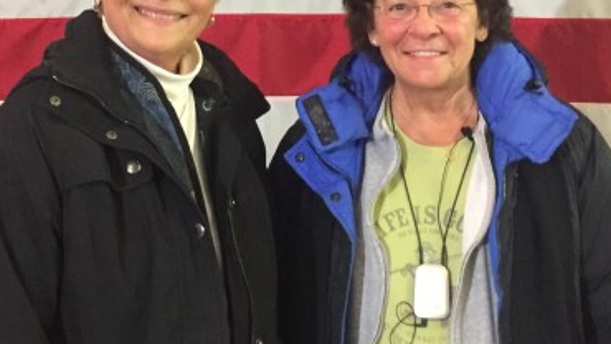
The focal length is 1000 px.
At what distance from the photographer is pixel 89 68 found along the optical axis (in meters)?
1.46

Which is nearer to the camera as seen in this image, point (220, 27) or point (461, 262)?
point (461, 262)

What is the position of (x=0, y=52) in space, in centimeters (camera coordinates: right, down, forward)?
(-78, -31, 254)

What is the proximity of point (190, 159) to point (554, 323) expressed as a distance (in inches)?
26.0

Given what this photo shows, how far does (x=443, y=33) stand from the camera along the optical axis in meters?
1.68

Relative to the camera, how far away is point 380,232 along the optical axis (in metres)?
1.71

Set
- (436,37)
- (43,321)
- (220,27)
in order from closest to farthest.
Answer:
(43,321), (436,37), (220,27)

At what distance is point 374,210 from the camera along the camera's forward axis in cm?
173

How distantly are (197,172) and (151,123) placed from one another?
0.12 meters

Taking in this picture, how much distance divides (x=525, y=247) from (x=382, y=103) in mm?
357

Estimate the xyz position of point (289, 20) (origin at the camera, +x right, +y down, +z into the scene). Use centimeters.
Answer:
(-4, -39, 255)

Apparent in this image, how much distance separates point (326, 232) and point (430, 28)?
1.30 feet

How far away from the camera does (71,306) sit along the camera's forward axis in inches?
56.6

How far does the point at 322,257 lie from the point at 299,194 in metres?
0.15

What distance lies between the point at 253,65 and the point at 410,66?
37.1 inches

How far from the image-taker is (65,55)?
1.46 meters

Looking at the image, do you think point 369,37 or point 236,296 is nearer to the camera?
point 236,296

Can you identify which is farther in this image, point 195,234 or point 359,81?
point 359,81

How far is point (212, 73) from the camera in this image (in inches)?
66.2

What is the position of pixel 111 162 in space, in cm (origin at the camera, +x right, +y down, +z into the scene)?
(-28, -1, 144)

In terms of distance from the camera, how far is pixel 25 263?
138 centimetres

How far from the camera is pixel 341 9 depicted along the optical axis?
2.55m

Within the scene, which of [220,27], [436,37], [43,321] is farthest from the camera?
[220,27]
